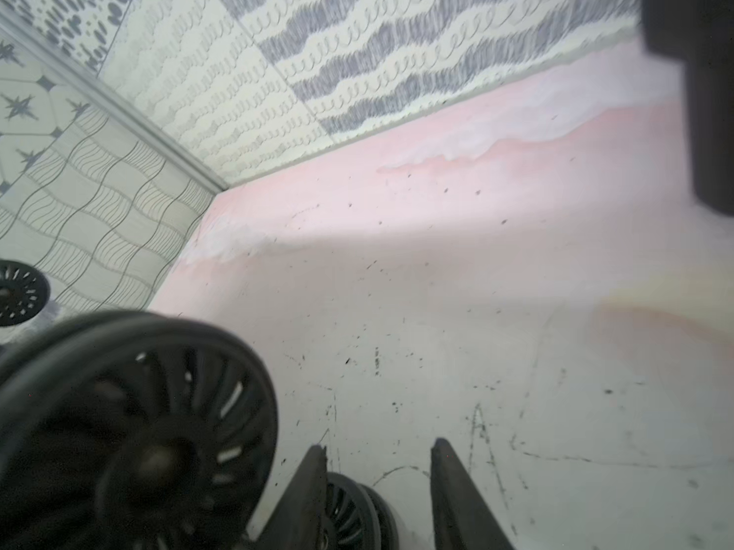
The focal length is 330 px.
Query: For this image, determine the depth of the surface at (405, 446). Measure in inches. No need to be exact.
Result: roughly 8 in
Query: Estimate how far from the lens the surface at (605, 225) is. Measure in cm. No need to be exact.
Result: roughly 18 cm
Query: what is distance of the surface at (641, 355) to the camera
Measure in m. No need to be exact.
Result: roughly 0.15 m
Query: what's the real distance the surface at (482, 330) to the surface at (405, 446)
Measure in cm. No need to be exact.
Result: roughly 8 cm
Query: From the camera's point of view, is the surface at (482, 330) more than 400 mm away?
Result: nope
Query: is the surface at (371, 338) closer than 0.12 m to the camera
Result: nope
